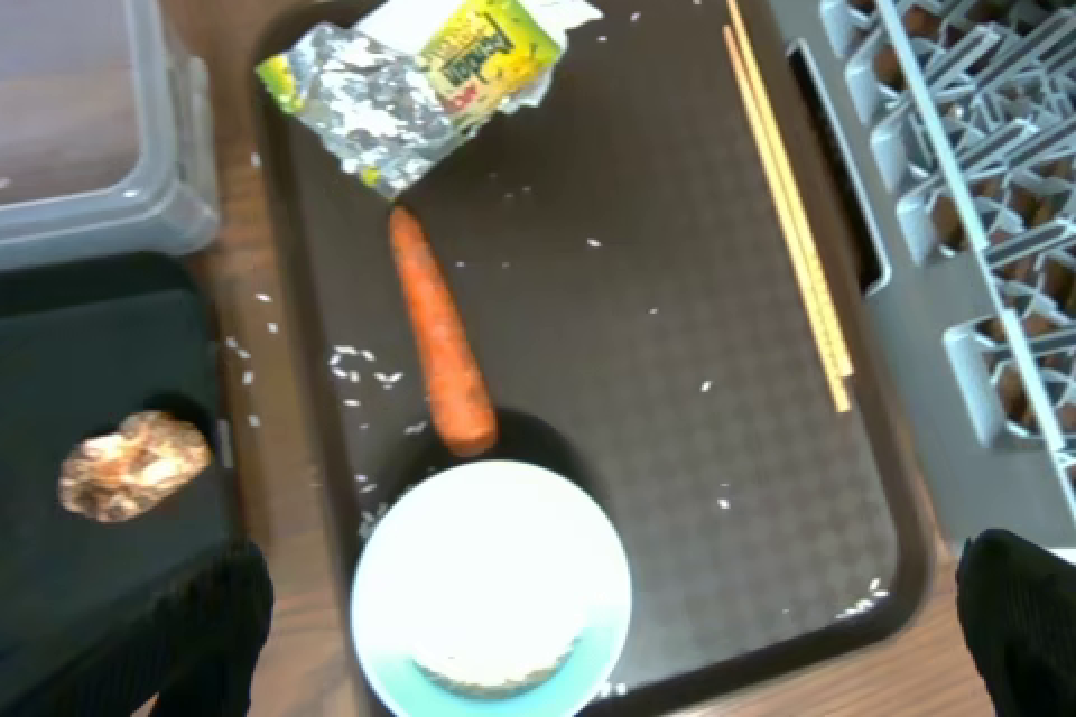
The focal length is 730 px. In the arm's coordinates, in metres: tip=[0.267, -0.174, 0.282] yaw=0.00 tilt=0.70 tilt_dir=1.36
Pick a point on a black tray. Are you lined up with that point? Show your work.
Black tray: at (28, 393)
Going straight down, the gripper lands at: (517, 505)
Offset right in the image ≈ -0.235 m
Offset up in the image ≈ 0.051 m
Image right, in the arm's axes = (cos(yaw), sin(yaw)) = (cos(0.00), sin(0.00)) = (1.000, 0.000)
Image up, in the arm's axes = (-sin(yaw), cos(yaw)) = (0.000, 1.000)
Move = offset right × image right + offset up × image up = -0.235 × (1.000, 0.000) + 0.051 × (0.000, 1.000) = (-0.235, 0.051) m
Goal = tip + move = (0.267, -0.174) + (-0.235, 0.051) = (0.032, -0.123) m
Length of the move = √((-0.235)² + 0.051²) = 0.240 m
Lined up (within 0.02 m)? 0.240 ≥ 0.02, so no
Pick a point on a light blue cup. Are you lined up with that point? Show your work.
Light blue cup: at (489, 606)
Going straight down, the gripper lands at: (517, 505)
Offset right in the image ≈ -0.010 m
Offset up in the image ≈ -0.048 m
Image right, in the arm's axes = (cos(yaw), sin(yaw)) = (cos(0.00), sin(0.00)) = (1.000, 0.000)
Image up, in the arm's axes = (-sin(yaw), cos(yaw)) = (0.000, 1.000)
Move = offset right × image right + offset up × image up = -0.010 × (1.000, 0.000) + (-0.048) × (0.000, 1.000) = (-0.010, -0.048) m
Goal = tip + move = (0.267, -0.174) + (-0.010, -0.048) = (0.257, -0.222) m
Length of the move = √((-0.010)² + (-0.048)²) = 0.049 m
Lined up (within 0.02 m)? 0.049 ≥ 0.02, so no
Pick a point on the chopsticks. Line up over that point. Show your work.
Chopsticks: at (790, 202)
Going straight down, the gripper lands at: (517, 505)
Offset right in the image ≈ 0.154 m
Offset up in the image ≈ 0.171 m
Image right, in the arm's axes = (cos(yaw), sin(yaw)) = (cos(0.00), sin(0.00)) = (1.000, 0.000)
Image up, in the arm's axes = (-sin(yaw), cos(yaw)) = (0.000, 1.000)
Move = offset right × image right + offset up × image up = 0.154 × (1.000, 0.000) + 0.171 × (0.000, 1.000) = (0.154, 0.171) m
Goal = tip + move = (0.267, -0.174) + (0.154, 0.171) = (0.421, -0.003) m
Length of the move = √(0.154² + 0.171²) = 0.230 m
Lined up already (within 0.02 m)? 0.230 ≥ 0.02, so no
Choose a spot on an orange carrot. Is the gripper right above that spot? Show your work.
Orange carrot: at (442, 332)
Going straight down, the gripper lands at: (517, 505)
Offset right in the image ≈ -0.039 m
Offset up in the image ≈ 0.083 m
Image right, in the arm's axes = (cos(yaw), sin(yaw)) = (cos(0.00), sin(0.00)) = (1.000, 0.000)
Image up, in the arm's axes = (-sin(yaw), cos(yaw)) = (0.000, 1.000)
Move = offset right × image right + offset up × image up = -0.039 × (1.000, 0.000) + 0.083 × (0.000, 1.000) = (-0.039, 0.083) m
Goal = tip + move = (0.267, -0.174) + (-0.039, 0.083) = (0.228, -0.091) m
Length of the move = √((-0.039)² + 0.083²) = 0.092 m
Lined up (within 0.02 m)? 0.092 ≥ 0.02, so no
